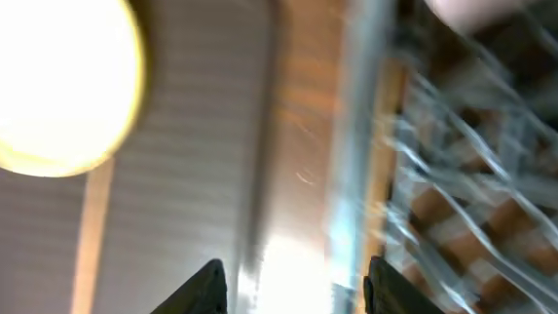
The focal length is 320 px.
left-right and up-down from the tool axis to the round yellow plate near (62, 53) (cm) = left: 19.9, then up: 5.0
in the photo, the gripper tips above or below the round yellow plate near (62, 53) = below
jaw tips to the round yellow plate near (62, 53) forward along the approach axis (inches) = 8.5
